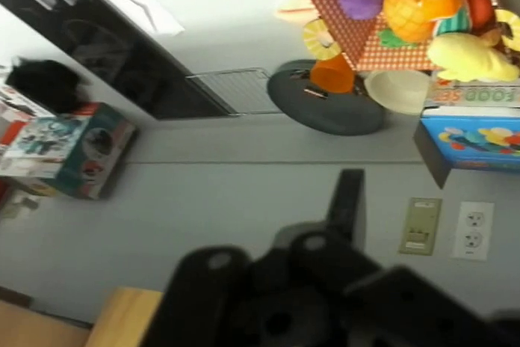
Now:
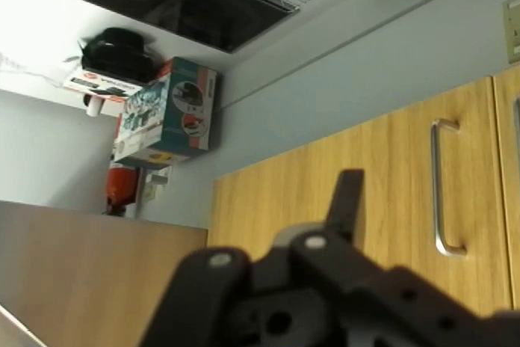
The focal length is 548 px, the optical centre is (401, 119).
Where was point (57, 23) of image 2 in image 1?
[0, 36]
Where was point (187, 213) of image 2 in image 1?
[45, 251]
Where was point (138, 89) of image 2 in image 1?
[50, 116]
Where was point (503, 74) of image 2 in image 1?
hidden
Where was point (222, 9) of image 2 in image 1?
[169, 89]
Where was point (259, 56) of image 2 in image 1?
[184, 132]
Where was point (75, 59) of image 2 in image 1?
[0, 68]
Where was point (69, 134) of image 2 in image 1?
out of view
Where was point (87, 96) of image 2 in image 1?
out of view
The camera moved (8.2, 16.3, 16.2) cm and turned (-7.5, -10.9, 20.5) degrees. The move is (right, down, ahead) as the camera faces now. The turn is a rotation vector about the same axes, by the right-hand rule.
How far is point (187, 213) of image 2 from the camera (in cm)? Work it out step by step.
In image 1: (45, 251)
Lens distortion: small
Without the rotation = (45, 251) rotated by (7.5, 10.9, -20.5) degrees = (232, 255)
Parallax in x = 232 - 187 = 45 px
Pixels from centre = 232 - 401 = -169 px
Depth = (focal length · move right - pixels from centre · move ahead) / parallax = (548 · 8.2 - (-169) · 16.2) / 45 = (4493.6 - (-2737.8)) / 45 = 7231.4 / 45 = 160.7 cm
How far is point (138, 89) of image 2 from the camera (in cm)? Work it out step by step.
In image 1: (50, 116)
Lens distortion: small
Without the rotation = (50, 116) rotated by (7.5, 10.9, -20.5) degrees = (188, 143)
Parallax in y = 143 - 89 = 54 px
Pixels from centre = 143 - 119 = 24 px
Depth = (focal length · move down - pixels from centre · move ahead) / parallax = (548 · 16.3 - 24 · 16.2) / 54 = (8932.4 - 388.8) / 54 = 8543.6 / 54 = 158.2 cm
